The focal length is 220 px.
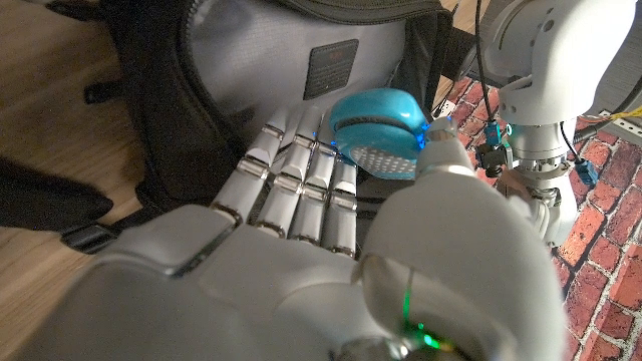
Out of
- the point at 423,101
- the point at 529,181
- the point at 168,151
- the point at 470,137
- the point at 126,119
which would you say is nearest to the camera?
the point at 168,151

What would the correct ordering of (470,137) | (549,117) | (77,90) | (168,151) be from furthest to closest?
(470,137) → (549,117) → (77,90) → (168,151)

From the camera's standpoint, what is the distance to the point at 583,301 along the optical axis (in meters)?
0.580

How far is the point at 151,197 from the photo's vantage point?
18.2 centimetres

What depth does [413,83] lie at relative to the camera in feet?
1.180

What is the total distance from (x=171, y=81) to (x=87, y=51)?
107 millimetres

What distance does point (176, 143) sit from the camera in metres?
0.128

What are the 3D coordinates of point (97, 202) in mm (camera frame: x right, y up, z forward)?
(-186, -11, 182)

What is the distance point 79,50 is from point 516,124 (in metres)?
0.399

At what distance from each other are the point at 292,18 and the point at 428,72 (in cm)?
26.9

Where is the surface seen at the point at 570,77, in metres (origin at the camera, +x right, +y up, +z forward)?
(0.237, 0.099, 0.216)

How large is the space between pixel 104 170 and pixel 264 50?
0.576 ft

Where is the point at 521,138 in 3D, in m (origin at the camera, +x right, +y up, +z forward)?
(0.232, 0.054, 0.264)

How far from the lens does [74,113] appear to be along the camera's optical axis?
0.162 m

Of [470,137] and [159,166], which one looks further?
[470,137]

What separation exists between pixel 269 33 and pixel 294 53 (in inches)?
1.07

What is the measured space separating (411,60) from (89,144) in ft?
1.284

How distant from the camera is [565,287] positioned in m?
0.597

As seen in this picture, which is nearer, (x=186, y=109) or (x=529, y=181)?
(x=186, y=109)

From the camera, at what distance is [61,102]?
15.5 centimetres

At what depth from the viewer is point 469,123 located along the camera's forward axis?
0.897 metres

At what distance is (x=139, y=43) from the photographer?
11.1cm

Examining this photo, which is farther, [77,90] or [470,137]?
[470,137]
